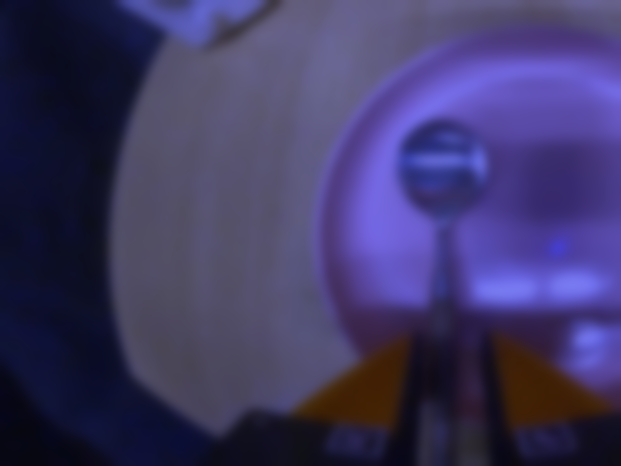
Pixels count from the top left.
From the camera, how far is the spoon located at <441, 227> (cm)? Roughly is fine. 15 cm
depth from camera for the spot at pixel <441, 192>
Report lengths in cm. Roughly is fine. 15 cm
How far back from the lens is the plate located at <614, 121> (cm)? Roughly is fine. 11 cm
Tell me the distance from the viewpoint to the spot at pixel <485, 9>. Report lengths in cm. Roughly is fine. 15 cm
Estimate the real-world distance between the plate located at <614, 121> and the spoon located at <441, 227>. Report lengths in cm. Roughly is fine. 11 cm
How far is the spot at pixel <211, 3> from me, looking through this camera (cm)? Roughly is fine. 24 cm
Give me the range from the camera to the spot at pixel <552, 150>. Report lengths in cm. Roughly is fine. 13 cm
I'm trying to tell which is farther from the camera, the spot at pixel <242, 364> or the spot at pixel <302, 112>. the spot at pixel <242, 364>
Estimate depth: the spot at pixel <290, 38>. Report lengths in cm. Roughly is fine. 24 cm
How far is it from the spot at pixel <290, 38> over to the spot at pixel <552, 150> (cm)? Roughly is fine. 22 cm
